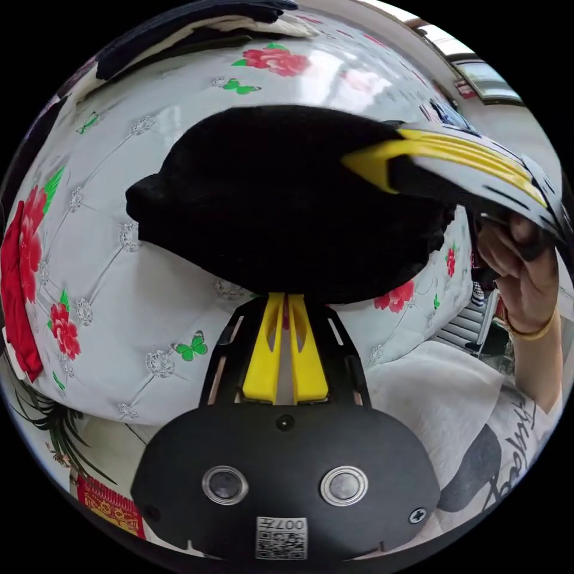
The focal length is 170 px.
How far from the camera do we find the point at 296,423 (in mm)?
46

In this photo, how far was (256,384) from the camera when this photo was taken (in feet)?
0.21

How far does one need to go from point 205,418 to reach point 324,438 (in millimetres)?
41

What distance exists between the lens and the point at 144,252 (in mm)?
132

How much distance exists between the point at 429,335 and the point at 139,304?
567 mm

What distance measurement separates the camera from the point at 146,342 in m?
0.14

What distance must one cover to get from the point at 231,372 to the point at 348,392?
5.1 cm

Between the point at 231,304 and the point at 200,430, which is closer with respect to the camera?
the point at 200,430

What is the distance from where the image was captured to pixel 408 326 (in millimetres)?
281

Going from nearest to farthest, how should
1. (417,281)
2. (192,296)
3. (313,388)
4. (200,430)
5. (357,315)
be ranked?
(200,430) < (313,388) < (192,296) < (357,315) < (417,281)

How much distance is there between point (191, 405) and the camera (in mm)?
166

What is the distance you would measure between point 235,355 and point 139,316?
0.15m

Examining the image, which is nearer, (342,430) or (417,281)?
(342,430)

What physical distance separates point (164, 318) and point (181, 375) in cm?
6.9

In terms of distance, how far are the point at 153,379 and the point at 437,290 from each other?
0.56m

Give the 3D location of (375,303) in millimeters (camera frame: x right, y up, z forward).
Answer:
(133, -17, 238)

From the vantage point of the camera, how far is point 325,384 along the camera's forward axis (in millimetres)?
64

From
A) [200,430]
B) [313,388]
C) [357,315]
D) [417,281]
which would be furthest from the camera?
[417,281]

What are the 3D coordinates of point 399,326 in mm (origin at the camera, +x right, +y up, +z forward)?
(205, -63, 268)

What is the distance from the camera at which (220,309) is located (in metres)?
0.17

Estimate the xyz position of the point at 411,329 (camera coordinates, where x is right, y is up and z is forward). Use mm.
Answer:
(251, -77, 287)

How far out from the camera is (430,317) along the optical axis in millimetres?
312

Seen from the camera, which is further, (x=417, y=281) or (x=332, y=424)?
(x=417, y=281)
